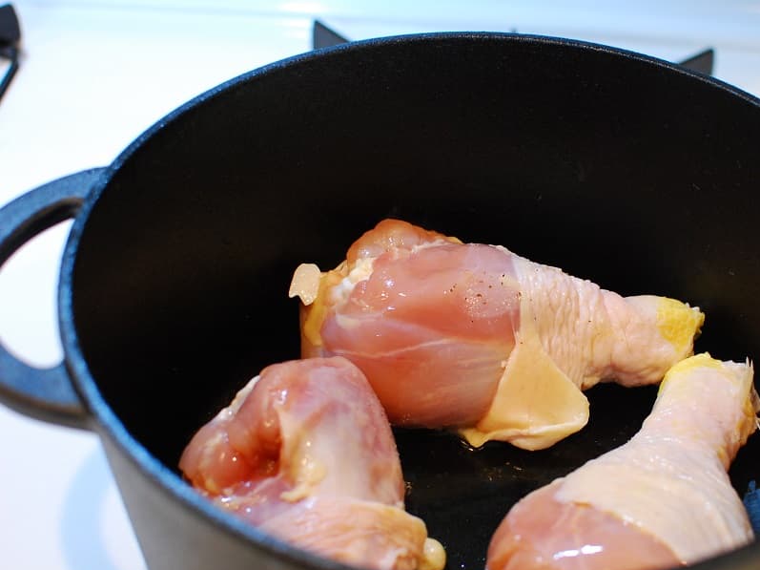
What is the maximum extent of the raw chicken drumstick at pixel (483,334)? Tell me briefly.

Roughly 14.1 centimetres at its longest.

teleop here, will the raw chicken drumstick at pixel (483,334) fit between the pads at 9.1 centimetres open? True or false?

True.

Quick one: depth of the raw chicken drumstick at pixel (483,334)? Answer in a sentence.

That's 48.6 centimetres.

